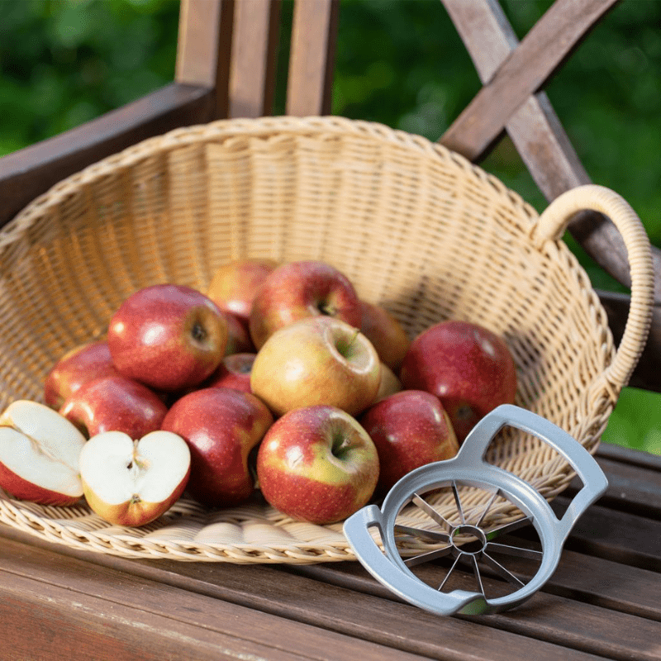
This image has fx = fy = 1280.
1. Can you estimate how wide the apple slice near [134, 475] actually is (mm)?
66mm
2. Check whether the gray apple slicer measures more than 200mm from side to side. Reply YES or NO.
NO
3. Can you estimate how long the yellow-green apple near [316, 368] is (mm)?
82mm
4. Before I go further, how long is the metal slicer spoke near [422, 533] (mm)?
32mm
